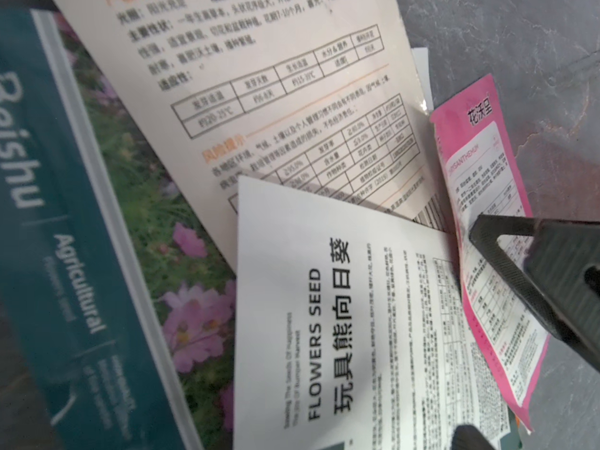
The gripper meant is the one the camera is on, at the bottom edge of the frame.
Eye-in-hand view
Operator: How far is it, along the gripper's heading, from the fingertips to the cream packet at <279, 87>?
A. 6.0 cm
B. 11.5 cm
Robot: A.
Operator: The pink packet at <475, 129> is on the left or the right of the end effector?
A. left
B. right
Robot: B.
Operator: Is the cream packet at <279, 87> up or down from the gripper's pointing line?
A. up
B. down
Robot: A.
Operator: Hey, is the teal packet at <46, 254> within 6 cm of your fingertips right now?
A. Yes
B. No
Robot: B.
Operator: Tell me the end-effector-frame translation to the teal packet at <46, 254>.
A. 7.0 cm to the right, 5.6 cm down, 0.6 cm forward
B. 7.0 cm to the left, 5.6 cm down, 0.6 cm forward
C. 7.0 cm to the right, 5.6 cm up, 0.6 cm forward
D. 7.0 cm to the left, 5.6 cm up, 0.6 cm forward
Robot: D.
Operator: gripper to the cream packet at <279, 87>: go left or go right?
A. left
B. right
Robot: A.
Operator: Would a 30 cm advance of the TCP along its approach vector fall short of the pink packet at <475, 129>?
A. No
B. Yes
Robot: A.
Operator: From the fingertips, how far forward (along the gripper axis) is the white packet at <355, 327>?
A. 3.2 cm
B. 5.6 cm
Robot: A.
